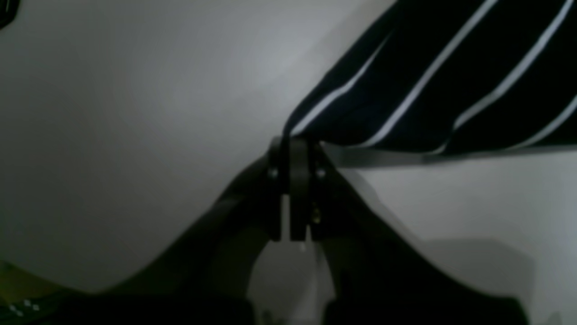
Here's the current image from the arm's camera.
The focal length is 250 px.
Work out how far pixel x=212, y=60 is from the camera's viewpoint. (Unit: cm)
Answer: 16.1
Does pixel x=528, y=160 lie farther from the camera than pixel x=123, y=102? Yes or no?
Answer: no
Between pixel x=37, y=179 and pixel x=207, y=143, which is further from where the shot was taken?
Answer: pixel x=37, y=179
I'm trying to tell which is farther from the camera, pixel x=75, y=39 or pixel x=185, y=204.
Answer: pixel x=75, y=39
